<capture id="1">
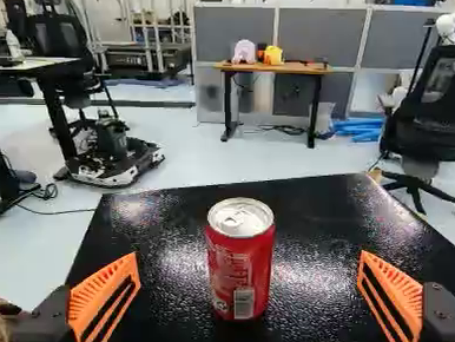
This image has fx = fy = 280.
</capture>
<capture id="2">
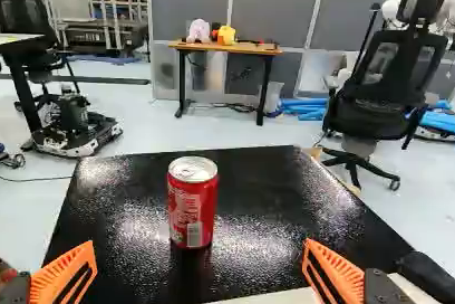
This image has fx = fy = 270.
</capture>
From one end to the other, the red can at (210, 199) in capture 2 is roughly 113 millimeters.
